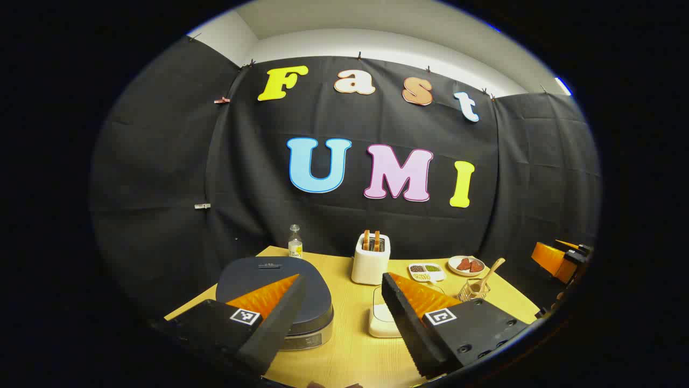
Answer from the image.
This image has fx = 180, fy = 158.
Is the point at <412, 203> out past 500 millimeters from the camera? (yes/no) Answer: Yes
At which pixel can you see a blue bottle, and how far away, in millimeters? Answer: I can't find the blue bottle in this picture.
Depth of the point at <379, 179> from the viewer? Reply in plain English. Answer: The camera depth at the point at <379, 179> is 828 millimeters.
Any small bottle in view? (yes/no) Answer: Yes
